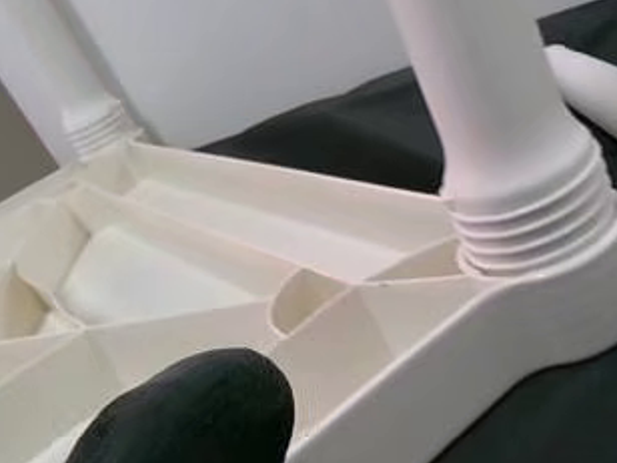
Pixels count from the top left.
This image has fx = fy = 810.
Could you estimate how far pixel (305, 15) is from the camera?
~52.6 centimetres
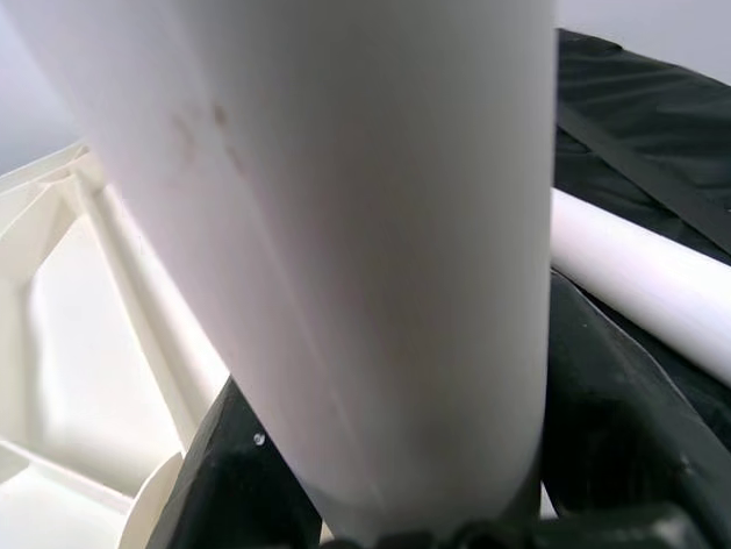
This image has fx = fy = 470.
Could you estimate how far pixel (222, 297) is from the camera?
~5.6 centimetres
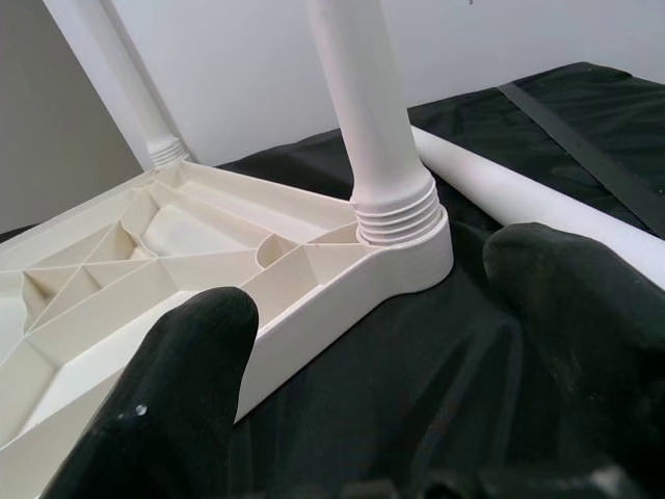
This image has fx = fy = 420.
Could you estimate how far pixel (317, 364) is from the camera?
~19.1 centimetres
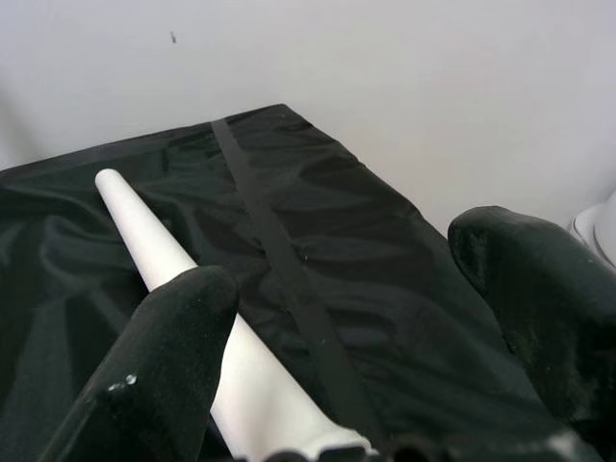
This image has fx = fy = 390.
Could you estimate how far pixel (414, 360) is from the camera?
~16.3 centimetres
